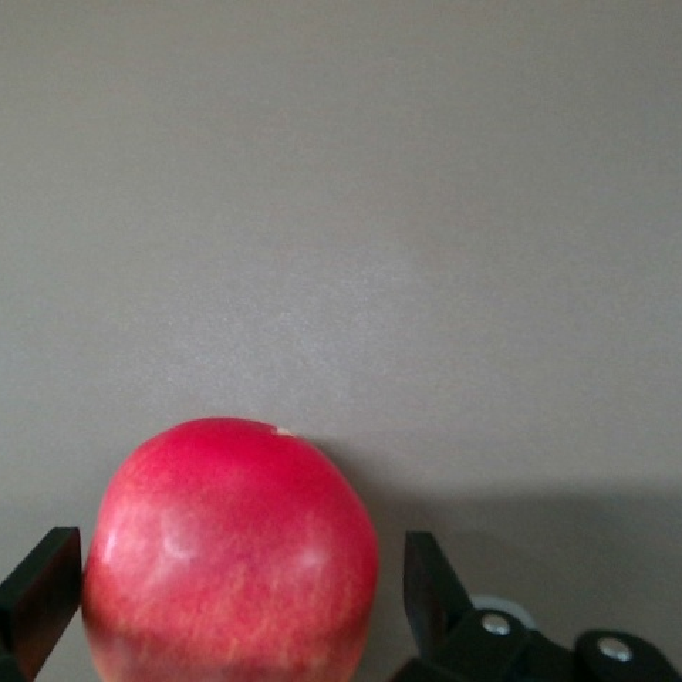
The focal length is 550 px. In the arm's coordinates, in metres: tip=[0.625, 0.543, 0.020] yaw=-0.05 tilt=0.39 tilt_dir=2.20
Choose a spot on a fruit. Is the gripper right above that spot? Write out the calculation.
Fruit: pixel (230, 547)
Going straight down, the gripper lands at: (247, 543)
Error right in the image ≈ 0.012 m, ignoring height (the point only appears left of the landing spot because of the viewpoint)
Error up in the image ≈ 0.008 m
Image right, in the arm's axes = (cos(yaw), sin(yaw)) = (cos(-0.05), sin(-0.05)) = (0.999, -0.050)
Image up, in the arm's axes = (-sin(yaw), cos(yaw)) = (0.050, 0.999)
Move = error right * image right + error up * image up = 0.012 * (0.999, -0.050) + 0.008 * (0.050, 0.999) = (0.012, 0.007) m
Goal = tip + move = (0.625, 0.543) + (0.012, 0.007) = (0.637, 0.550) m
Distance to move = sqrt(0.012^2 + 0.007^2) = 0.014 m
Lined up (within 0.02 m)? 0.014 < 0.02, so yes
